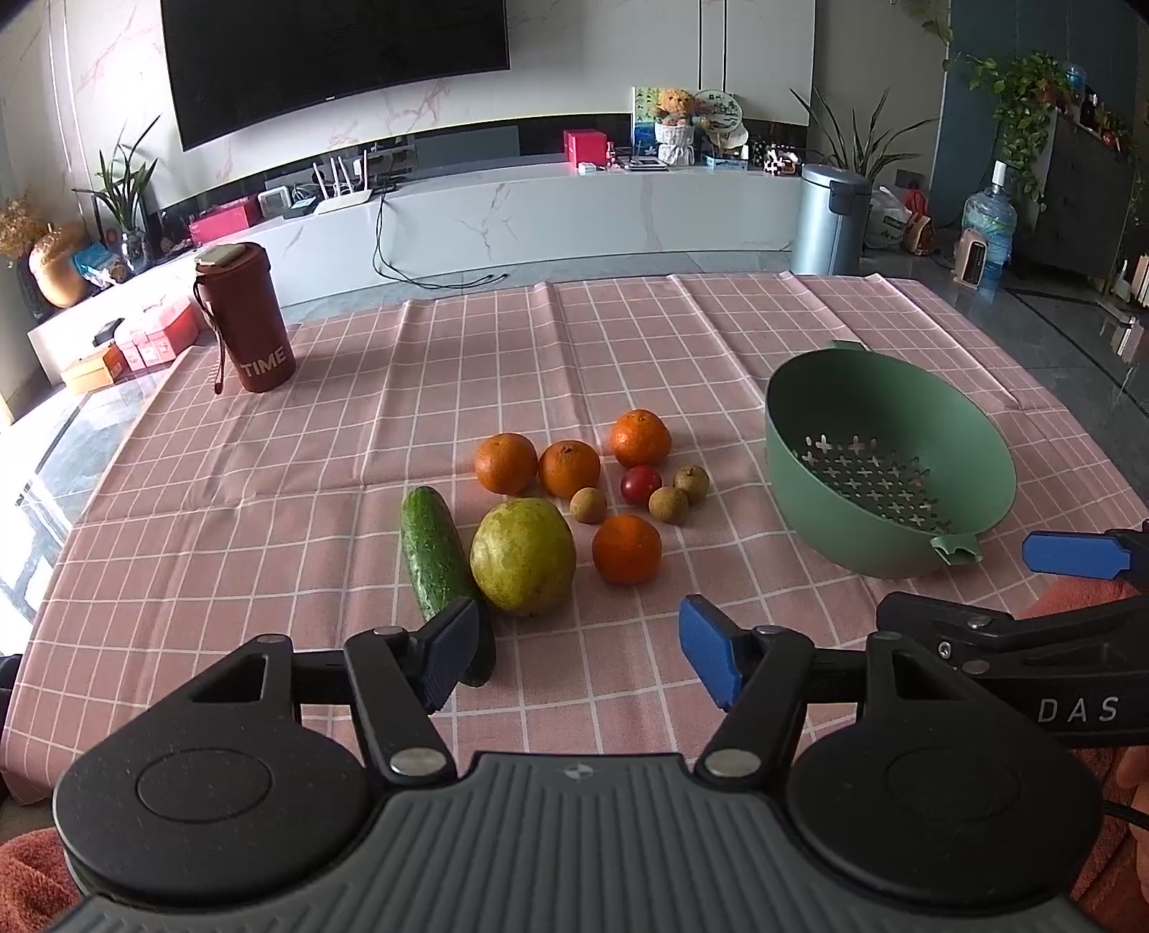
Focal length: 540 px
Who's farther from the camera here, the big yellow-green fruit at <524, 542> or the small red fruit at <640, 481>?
The small red fruit.

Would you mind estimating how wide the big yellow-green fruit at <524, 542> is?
59 millimetres.

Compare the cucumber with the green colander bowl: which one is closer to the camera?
The cucumber.

